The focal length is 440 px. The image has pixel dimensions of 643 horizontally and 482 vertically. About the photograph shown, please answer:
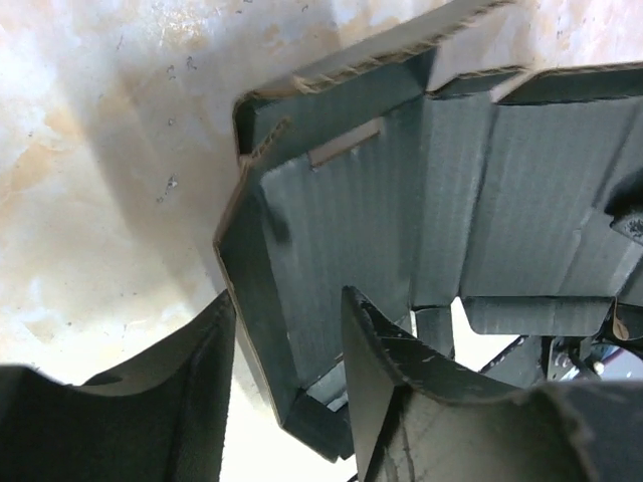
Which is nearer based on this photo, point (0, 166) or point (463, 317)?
point (0, 166)

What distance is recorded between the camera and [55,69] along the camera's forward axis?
0.372 feet

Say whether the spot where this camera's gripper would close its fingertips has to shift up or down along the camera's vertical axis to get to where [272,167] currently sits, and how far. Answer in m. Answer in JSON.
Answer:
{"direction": "up", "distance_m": 0.044}

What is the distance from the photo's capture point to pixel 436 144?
19.1 centimetres

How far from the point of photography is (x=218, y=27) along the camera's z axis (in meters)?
0.136

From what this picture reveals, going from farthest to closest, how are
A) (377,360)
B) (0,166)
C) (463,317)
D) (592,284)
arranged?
1. (463,317)
2. (592,284)
3. (0,166)
4. (377,360)

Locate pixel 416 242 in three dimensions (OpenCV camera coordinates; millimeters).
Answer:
(48, 1, 224)

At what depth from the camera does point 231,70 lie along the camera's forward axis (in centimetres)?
14.3

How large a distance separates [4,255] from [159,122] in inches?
2.41

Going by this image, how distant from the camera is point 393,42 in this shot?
0.568 ft

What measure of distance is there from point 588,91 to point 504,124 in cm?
3.0

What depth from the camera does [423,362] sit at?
0.290 feet

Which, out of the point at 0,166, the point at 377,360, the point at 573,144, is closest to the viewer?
the point at 377,360

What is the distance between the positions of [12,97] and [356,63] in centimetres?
11.1

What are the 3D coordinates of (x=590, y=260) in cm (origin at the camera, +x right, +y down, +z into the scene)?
(12.8, 0.9, 21.5)

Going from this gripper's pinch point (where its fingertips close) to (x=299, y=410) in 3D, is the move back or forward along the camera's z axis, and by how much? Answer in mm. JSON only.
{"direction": "forward", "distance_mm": 64}

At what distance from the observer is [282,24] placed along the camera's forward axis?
14.8cm

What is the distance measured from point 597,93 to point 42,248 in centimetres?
20.1

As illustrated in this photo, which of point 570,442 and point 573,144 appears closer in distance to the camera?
point 570,442

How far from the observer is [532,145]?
0.600ft

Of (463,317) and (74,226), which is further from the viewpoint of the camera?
(463,317)

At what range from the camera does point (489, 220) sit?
209 millimetres

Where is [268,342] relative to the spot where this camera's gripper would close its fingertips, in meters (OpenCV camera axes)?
(-0.012, 0.024, 0.034)

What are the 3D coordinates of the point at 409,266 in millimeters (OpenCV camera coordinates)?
(46, 14, 232)

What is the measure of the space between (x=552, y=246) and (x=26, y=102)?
0.716 feet

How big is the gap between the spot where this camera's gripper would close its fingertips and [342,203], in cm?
4.8

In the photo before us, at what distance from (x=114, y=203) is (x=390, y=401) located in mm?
108
